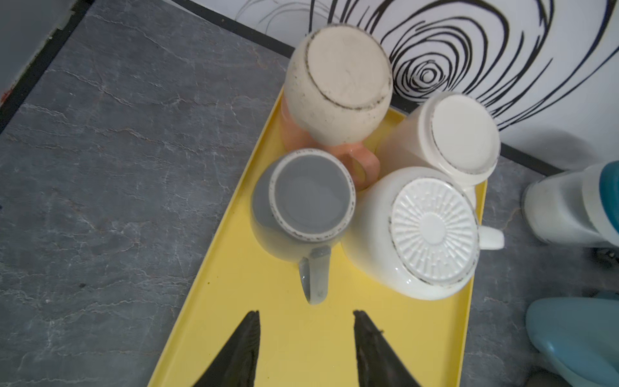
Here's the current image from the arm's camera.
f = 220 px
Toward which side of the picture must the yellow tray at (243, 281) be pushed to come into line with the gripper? right
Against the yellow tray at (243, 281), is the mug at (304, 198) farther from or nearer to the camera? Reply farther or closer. closer
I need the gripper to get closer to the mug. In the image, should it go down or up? up
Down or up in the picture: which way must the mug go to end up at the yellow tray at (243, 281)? down
